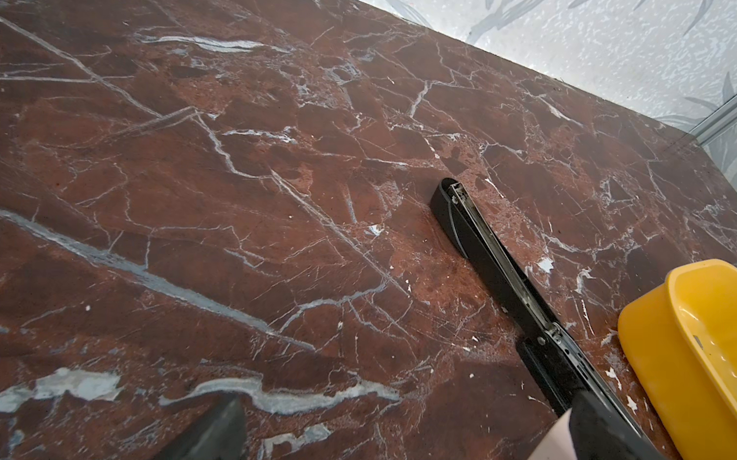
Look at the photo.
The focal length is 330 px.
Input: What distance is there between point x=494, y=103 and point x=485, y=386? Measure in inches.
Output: 13.7 inches
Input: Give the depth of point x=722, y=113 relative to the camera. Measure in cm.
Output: 62.4 centimeters
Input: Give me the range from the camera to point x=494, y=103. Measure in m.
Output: 0.432 meters
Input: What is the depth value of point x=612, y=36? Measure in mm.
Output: 528 millimeters
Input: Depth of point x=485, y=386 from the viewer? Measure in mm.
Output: 226 millimeters
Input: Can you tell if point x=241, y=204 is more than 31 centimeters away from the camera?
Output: nope
